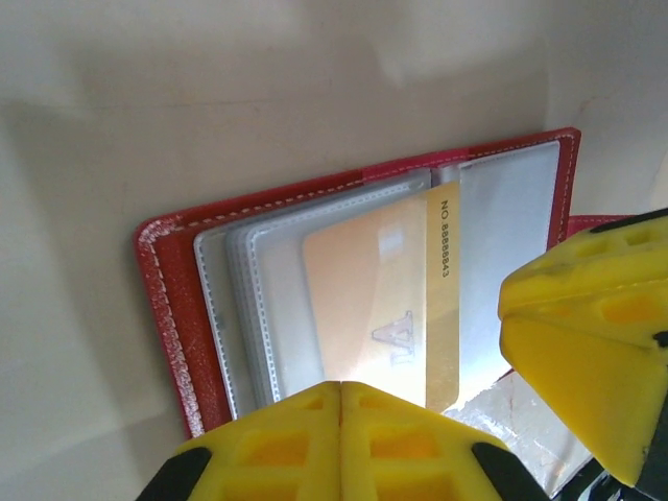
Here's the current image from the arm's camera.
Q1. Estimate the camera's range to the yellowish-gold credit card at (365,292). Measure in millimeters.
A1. Approximately 110 mm.

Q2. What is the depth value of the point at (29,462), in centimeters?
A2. Its depth is about 8.5 cm.

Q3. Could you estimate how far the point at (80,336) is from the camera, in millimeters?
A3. It's roughly 83 mm from the lens.

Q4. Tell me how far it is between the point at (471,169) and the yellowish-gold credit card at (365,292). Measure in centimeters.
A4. About 5.3 cm.

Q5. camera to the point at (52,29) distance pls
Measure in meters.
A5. 0.067 m.

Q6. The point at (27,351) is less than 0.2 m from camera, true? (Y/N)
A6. Y

